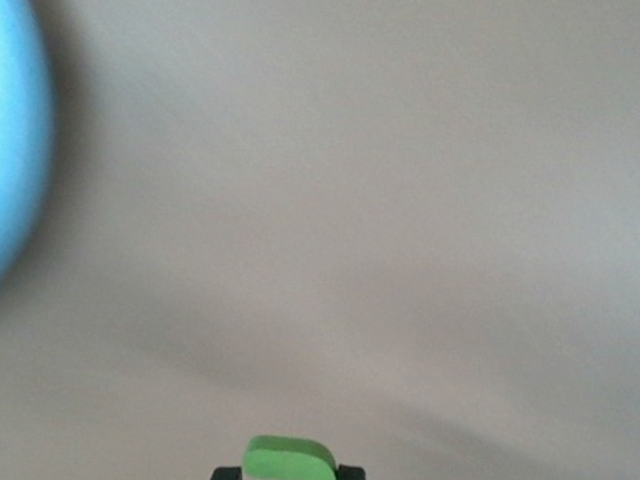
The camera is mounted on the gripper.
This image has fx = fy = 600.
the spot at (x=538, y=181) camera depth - 23.2 centimetres
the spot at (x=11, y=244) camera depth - 24.7 centimetres
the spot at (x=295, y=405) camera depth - 24.9 centimetres
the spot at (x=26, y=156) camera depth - 23.2 centimetres
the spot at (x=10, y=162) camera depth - 22.9 centimetres
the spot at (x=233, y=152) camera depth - 24.1 centimetres
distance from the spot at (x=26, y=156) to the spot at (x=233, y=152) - 7.8 centimetres
